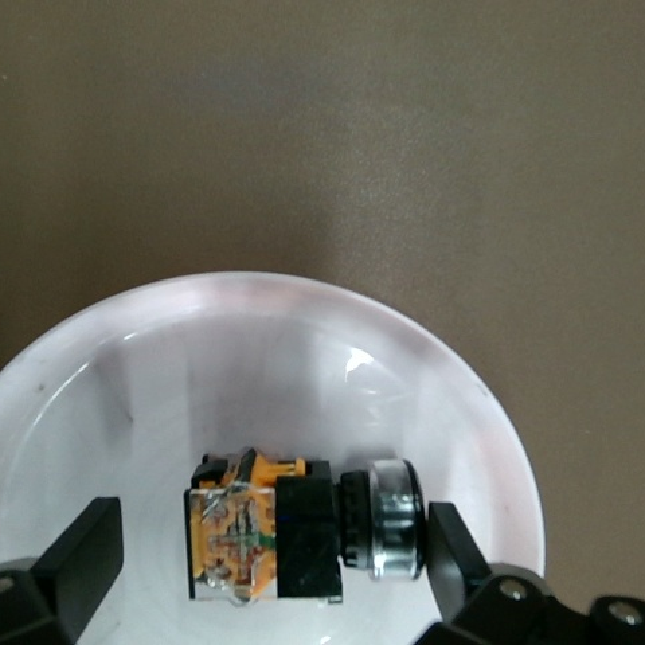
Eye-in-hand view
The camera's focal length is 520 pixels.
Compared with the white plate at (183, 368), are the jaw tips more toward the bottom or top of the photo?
bottom
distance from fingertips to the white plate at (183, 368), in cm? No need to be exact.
around 5 cm
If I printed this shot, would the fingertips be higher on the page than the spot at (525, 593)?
yes
